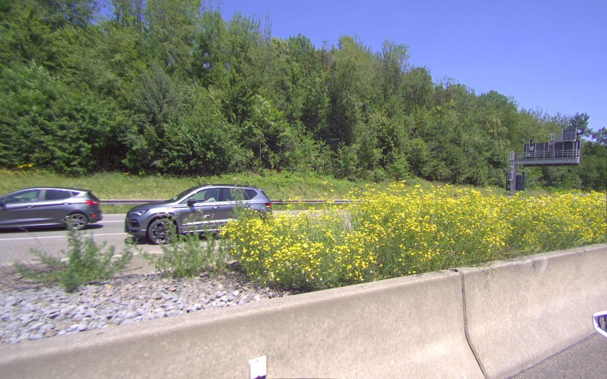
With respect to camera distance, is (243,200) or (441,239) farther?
(243,200)

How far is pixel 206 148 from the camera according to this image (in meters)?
26.5

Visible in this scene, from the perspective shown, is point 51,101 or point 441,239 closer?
point 441,239

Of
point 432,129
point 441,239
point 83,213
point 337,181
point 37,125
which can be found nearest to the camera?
point 441,239

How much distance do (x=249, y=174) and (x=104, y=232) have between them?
2123 centimetres

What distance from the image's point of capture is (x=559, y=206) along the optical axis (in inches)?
183

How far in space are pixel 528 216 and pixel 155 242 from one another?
810 cm

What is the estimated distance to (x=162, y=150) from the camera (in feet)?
85.6

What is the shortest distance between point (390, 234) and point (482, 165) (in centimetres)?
6057

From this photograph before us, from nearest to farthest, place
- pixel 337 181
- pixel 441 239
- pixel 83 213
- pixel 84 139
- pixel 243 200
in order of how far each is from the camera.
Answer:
1. pixel 441 239
2. pixel 243 200
3. pixel 83 213
4. pixel 84 139
5. pixel 337 181

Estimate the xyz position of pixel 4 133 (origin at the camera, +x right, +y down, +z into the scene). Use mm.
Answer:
(-20367, -3781, 21074)

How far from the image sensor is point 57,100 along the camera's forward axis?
2182 cm

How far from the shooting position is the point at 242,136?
3230 cm

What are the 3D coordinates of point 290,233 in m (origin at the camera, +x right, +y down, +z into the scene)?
(-0.17, 0.43, 3.38)

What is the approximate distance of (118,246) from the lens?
7.66m

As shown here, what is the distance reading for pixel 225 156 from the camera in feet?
95.7

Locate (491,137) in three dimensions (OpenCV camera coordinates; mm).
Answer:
(36559, -10313, 61338)

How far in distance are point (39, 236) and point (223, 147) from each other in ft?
65.3

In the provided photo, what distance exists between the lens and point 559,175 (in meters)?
72.5

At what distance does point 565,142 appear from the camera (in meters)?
44.5

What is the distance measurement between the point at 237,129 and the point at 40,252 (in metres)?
25.7

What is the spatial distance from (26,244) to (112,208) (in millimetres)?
3856

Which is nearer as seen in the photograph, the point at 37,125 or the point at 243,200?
the point at 243,200
